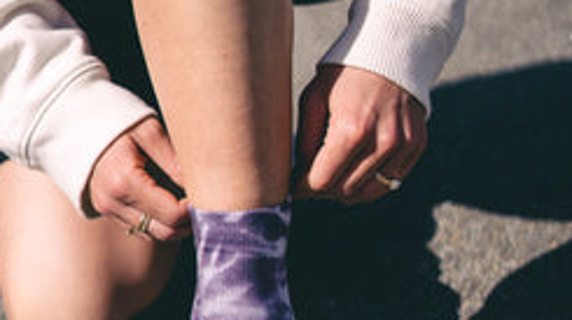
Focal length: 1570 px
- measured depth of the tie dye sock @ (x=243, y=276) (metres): 1.19
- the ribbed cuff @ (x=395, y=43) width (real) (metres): 0.08
